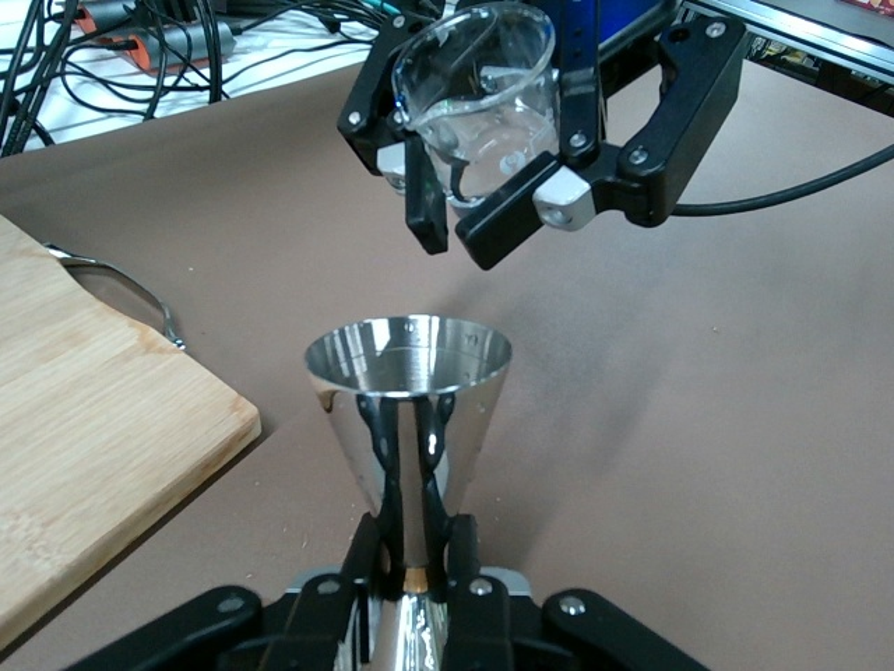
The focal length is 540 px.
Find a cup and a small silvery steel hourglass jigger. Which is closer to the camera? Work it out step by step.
Cup: at (472, 83), depth ≈ 19.0 cm
Small silvery steel hourglass jigger: at (393, 418), depth ≈ 10.8 cm
Depths: 10.8 < 19.0
Answer: small silvery steel hourglass jigger
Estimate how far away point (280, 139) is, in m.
0.455
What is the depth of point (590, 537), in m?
0.258
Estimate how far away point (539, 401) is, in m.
0.310
